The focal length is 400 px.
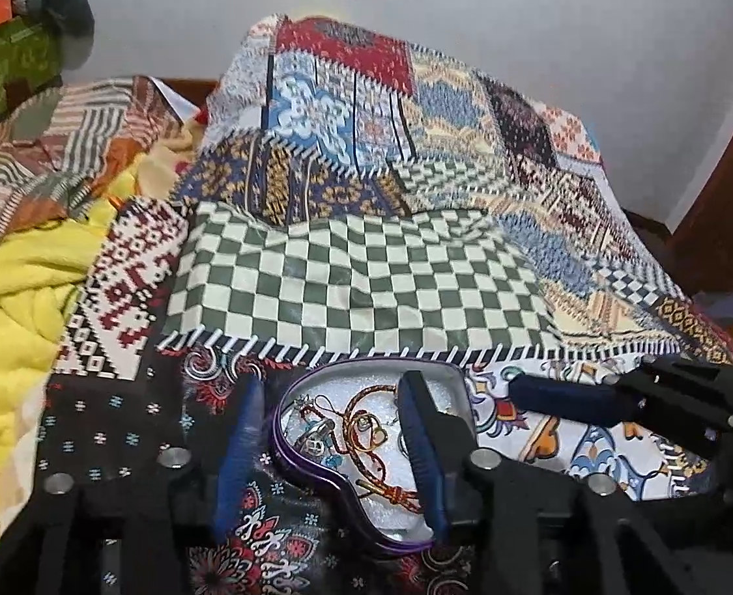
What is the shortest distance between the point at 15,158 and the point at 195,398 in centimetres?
69.5

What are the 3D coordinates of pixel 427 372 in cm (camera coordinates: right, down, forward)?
(3.2, 3.9, 20.4)

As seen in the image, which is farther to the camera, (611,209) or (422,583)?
(611,209)

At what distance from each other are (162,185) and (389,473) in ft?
1.208

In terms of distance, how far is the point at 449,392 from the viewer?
19.9 centimetres

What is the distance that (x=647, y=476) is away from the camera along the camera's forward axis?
0.226 metres

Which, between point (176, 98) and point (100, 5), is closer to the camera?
point (176, 98)

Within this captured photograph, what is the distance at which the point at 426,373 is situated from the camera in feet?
0.669

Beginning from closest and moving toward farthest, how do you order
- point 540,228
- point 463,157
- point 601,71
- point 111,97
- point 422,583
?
point 422,583 < point 540,228 < point 463,157 < point 111,97 < point 601,71

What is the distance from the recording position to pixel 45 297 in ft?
0.773

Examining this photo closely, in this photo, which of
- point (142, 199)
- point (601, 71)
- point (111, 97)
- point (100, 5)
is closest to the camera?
point (142, 199)

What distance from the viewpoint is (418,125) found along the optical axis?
55.3 centimetres

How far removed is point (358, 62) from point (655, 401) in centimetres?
60.6

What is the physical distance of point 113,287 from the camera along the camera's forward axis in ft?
0.722

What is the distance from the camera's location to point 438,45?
47.60 inches

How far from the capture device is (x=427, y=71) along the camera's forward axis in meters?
0.631

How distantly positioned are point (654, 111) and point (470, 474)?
206.8 cm

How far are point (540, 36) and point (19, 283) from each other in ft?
5.355

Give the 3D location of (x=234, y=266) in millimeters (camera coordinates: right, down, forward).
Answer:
(-77, -18, 226)

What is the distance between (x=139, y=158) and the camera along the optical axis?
456mm

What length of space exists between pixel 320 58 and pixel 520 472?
1.938 feet

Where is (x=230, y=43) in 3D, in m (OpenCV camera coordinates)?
(-0.460, -0.888, 1.137)

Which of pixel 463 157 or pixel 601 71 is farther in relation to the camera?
pixel 601 71
